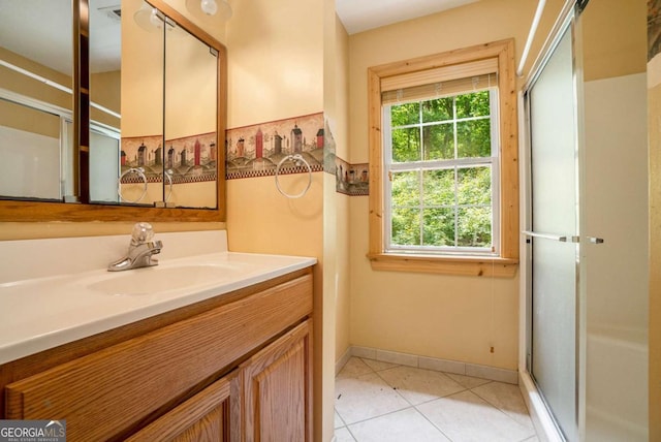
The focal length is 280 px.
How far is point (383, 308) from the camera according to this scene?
2.11 meters

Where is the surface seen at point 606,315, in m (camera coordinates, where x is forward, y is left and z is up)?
(1.29, -1.30, -0.44)

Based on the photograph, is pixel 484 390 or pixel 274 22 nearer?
pixel 274 22

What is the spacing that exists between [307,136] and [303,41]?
0.41m

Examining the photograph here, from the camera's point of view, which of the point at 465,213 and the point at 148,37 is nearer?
the point at 148,37

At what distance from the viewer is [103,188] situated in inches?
36.8

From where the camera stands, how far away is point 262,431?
82 centimetres

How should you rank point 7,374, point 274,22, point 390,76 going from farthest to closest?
point 390,76, point 274,22, point 7,374

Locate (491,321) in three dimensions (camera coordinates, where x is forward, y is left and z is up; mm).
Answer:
(1845, -1077, -675)

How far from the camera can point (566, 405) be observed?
1181mm

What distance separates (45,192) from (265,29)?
1065 millimetres

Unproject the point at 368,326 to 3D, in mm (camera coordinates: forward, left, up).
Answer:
(2156, -296, -830)

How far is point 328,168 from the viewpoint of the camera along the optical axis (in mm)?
1218

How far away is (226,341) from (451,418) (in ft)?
4.78

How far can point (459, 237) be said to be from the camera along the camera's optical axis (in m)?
1.99

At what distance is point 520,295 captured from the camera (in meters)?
1.75

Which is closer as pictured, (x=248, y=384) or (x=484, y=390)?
(x=248, y=384)

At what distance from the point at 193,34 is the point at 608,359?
91.3 inches

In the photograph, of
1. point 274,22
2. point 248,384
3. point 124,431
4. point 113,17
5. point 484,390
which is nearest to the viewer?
point 124,431

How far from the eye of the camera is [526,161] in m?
1.70

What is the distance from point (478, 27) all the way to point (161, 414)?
2.52m

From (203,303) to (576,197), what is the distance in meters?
1.34

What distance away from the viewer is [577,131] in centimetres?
104
